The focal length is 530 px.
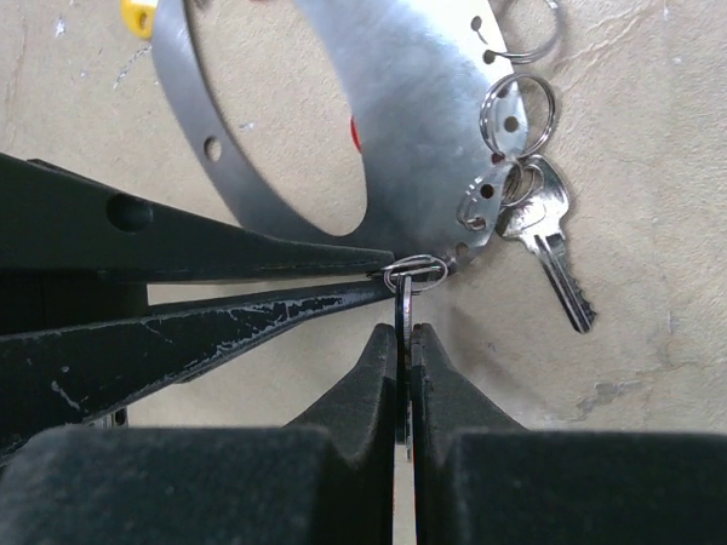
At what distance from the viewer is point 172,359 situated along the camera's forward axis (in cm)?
11.3

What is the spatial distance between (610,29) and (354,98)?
0.078 meters

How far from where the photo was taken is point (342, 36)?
0.169m

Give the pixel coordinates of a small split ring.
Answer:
[414,271]

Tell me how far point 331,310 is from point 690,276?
96 millimetres

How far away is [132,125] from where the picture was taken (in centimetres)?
22.4

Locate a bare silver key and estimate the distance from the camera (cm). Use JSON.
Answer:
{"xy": [553, 246], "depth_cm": 14.8}

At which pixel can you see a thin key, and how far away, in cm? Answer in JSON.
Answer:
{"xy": [405, 305], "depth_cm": 14.1}

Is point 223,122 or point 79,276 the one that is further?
point 223,122

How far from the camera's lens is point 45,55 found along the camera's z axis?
24.2cm

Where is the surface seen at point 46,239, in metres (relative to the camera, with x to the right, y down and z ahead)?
(-0.055, -0.006, 0.097)

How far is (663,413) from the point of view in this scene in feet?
0.461

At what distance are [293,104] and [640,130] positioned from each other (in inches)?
4.36

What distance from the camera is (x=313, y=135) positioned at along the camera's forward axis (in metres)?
0.182

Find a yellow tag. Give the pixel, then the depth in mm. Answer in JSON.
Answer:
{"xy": [138, 7], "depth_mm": 209}

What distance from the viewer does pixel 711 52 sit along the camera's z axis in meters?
0.121

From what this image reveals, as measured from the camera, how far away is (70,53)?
0.234 meters

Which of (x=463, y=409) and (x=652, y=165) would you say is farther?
(x=652, y=165)

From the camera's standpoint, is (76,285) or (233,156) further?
(233,156)

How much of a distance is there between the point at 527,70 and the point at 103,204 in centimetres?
11.2

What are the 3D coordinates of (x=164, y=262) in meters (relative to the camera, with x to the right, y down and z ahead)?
(-0.041, -0.002, 0.114)
